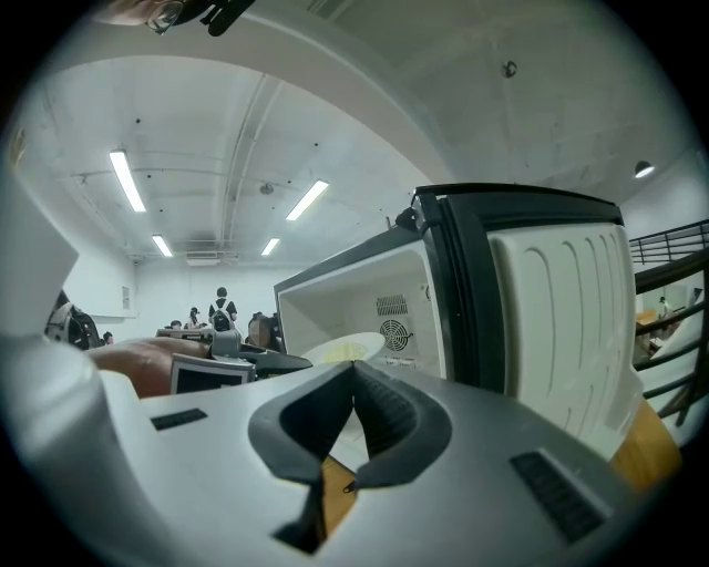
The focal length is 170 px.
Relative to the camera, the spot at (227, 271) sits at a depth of 4.3 metres.
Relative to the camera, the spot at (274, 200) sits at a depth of 3.3 metres.
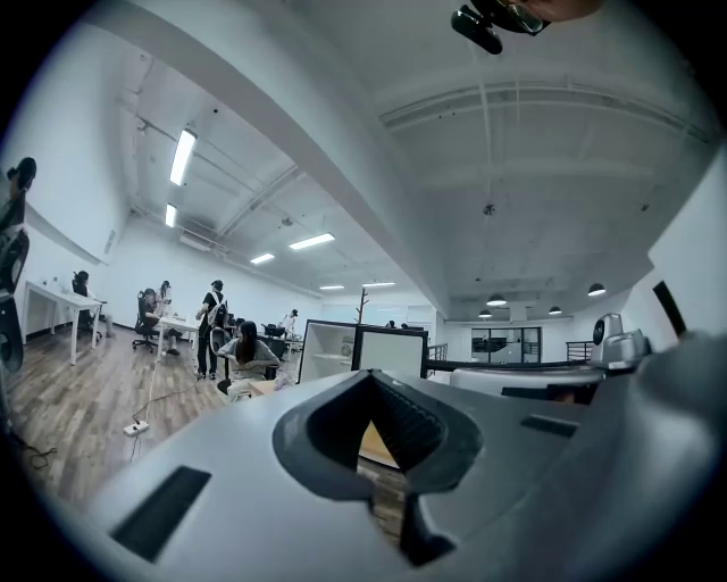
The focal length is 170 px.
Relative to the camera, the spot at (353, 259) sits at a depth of 5.7 metres.
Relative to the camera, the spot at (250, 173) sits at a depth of 2.2 metres.
